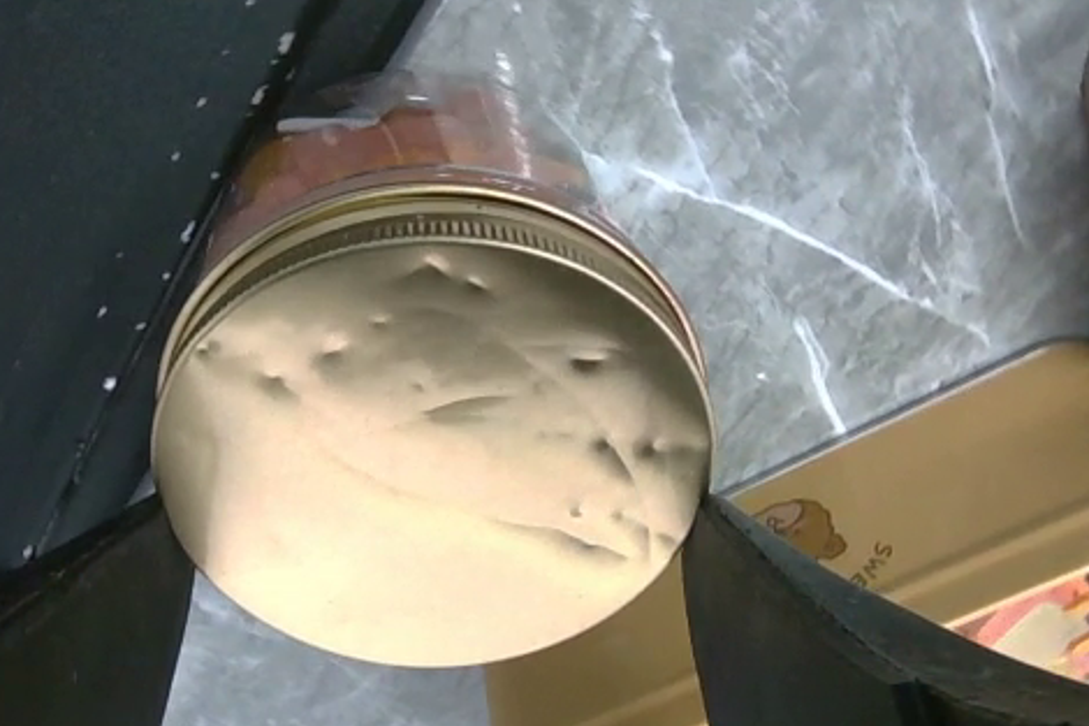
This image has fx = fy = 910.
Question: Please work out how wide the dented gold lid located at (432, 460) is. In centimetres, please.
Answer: About 7.7 cm

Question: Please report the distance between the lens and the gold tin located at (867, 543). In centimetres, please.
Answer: About 21.3 cm

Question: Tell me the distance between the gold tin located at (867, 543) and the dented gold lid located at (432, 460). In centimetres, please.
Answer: About 13.3 cm

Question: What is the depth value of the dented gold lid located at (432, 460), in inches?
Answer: About 5.0 in

